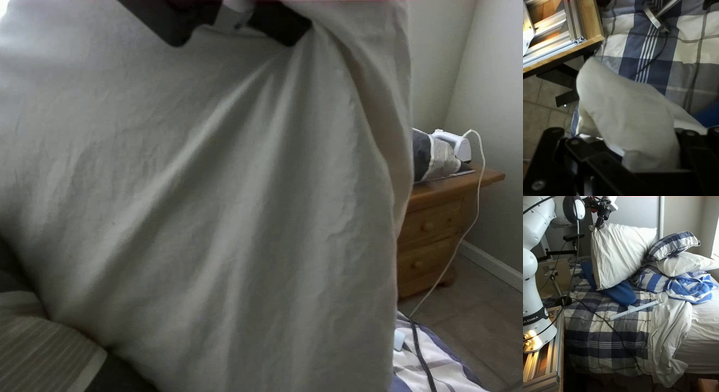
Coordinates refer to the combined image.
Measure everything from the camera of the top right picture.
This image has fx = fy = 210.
Operator: The pillow at (628, 108) or the surface at (541, 87): which one is nearer the camera? Answer in a sentence.
Robot: Of the surface at (541, 87) and the pillow at (628, 108), the one nearer the lens is the pillow at (628, 108).
Operator: Estimate the real-world distance between the pillow at (628, 108) and the surface at (609, 183). Answer in a sentence.
Robot: As the crow flies, the pillow at (628, 108) to the surface at (609, 183) is 5.6 cm.
Operator: Please tell me the depth of the surface at (660, 183) as seen from the camera. Answer in a sentence.
Robot: Looking through the camera, the surface at (660, 183) is about 7.9 cm away.
Operator: Which would the camera see as farther away: the surface at (550, 53) or the surface at (706, 100)? Answer in a sentence.
Robot: Between the surface at (550, 53) and the surface at (706, 100), the object deeper in the scene is the surface at (550, 53).
Operator: i need the depth for the surface at (683, 105)
Answer in a sentence.
Robot: From the lens, the surface at (683, 105) is about 59.0 cm away.
Operator: Please report the distance between the lens and the surface at (609, 183). Answer in a sentence.
Robot: The surface at (609, 183) is at a depth of 8.0 cm.
